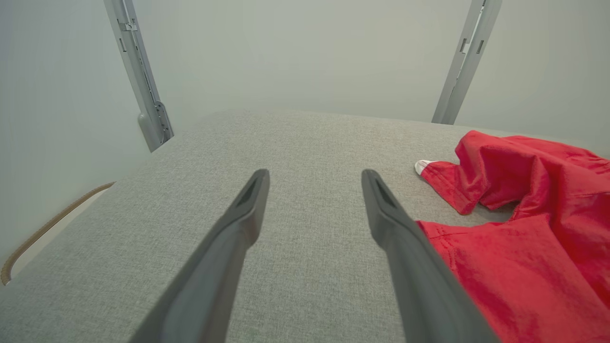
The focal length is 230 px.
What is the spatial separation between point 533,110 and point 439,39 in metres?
0.389

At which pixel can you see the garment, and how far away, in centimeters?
[523, 228], 19.0 centimeters

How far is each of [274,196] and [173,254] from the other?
4.41 inches

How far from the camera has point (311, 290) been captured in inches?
7.41

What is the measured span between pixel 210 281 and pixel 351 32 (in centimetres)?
73.1

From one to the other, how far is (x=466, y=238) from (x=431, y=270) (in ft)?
0.599

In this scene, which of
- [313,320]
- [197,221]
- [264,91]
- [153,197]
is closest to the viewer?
[313,320]

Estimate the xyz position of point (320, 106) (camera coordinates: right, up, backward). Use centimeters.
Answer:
(5.4, 19.3, -78.0)

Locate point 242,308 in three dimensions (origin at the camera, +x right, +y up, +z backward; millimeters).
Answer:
(-48, -112, -177)

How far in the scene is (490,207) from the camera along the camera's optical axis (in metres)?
0.247

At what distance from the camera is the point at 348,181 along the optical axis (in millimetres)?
287

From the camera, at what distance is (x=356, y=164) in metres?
0.316

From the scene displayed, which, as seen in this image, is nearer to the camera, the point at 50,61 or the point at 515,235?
the point at 515,235

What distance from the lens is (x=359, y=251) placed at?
8.41 inches

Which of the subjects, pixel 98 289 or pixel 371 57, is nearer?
pixel 98 289

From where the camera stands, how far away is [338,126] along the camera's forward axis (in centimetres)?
41.7

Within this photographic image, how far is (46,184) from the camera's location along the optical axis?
467 millimetres

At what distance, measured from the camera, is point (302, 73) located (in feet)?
2.390
